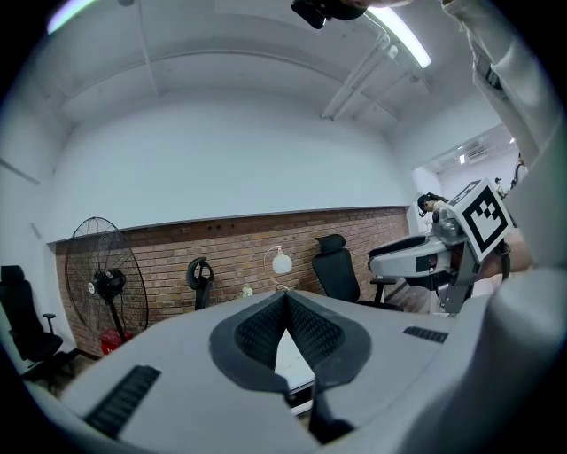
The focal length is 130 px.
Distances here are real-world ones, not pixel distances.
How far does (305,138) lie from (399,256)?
62.67 inches

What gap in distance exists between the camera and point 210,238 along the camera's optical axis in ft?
3.303

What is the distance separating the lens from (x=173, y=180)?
2.742 feet

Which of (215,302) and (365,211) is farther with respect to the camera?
(365,211)

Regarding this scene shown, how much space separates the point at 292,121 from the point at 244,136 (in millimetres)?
639

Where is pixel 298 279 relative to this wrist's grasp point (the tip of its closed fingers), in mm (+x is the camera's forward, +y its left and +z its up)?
(1094, -103, -446)

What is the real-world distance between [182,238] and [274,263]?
78.5cm

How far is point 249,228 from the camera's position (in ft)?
3.711

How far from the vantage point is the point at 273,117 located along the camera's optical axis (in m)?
1.242

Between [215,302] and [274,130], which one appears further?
[274,130]

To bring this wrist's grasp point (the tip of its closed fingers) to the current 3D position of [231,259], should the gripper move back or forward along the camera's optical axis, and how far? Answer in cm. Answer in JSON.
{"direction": "forward", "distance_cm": 93.0}

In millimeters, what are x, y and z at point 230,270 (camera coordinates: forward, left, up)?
(1022, 456, -356)

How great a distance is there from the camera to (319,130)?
1451mm

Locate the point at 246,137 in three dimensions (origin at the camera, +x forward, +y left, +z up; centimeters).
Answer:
(109.8, 37.3, 84.1)

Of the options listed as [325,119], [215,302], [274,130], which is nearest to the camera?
[215,302]

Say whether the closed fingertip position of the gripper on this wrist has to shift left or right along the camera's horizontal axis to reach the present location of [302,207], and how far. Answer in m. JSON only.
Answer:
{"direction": "right", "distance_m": 0.138}

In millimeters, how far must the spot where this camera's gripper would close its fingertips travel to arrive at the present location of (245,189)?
1042

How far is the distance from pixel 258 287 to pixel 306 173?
115.3cm

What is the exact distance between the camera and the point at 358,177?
155.1 centimetres

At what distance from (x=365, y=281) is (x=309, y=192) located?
4.366 ft

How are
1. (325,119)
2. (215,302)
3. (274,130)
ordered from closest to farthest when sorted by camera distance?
(215,302) → (274,130) → (325,119)

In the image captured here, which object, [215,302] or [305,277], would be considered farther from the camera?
[305,277]

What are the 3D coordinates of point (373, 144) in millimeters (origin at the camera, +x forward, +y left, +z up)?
(1912, -1550, 1460)

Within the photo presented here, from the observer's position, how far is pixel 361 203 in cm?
149.0

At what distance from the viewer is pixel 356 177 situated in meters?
1.536

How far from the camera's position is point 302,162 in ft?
4.156

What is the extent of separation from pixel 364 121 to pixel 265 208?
2.714 meters
